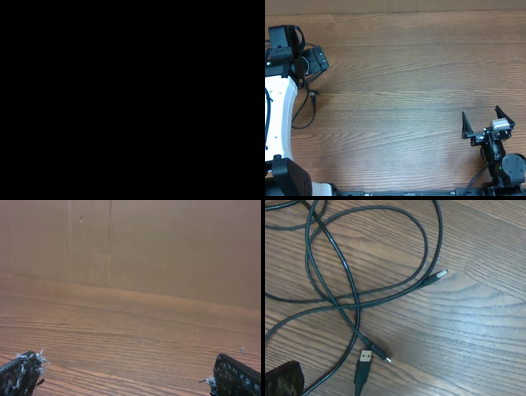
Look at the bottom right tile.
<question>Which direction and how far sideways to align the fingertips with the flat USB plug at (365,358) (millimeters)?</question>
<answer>left 65 mm</answer>
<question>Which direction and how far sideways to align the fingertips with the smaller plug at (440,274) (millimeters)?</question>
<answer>right 20 mm</answer>
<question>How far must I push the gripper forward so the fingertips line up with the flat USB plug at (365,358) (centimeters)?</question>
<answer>13.7 cm</answer>
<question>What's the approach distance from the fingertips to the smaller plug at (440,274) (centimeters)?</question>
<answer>20.5 cm</answer>
